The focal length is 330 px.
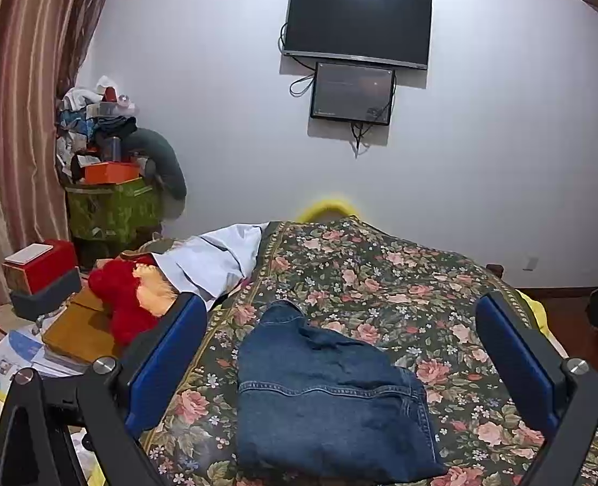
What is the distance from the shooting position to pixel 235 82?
163.0 cm

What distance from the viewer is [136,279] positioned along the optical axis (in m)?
0.709

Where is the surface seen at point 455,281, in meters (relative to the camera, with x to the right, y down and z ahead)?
(0.421, 0.114, 0.831)

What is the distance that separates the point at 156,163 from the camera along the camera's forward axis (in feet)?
5.390

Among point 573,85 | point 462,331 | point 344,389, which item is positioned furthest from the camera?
point 573,85

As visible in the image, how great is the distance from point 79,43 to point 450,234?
8.529 ft

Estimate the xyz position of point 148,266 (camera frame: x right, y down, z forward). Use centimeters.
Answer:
(-36.8, 6.5, 75.3)

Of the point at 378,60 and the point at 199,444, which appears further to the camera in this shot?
the point at 378,60

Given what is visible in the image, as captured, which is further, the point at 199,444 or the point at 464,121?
the point at 464,121

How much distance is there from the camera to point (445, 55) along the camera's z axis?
142.3cm

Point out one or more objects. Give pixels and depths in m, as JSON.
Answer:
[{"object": "floral bedspread", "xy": [394, 270], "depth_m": 0.952}]

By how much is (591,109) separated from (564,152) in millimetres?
382

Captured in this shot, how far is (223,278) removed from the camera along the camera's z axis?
2.747ft

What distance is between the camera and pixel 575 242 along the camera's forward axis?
166.8 centimetres

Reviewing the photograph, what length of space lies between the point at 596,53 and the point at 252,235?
2.330 m

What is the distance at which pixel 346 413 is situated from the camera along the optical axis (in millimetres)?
388

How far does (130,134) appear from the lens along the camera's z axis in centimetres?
150.1

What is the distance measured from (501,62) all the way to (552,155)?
650mm
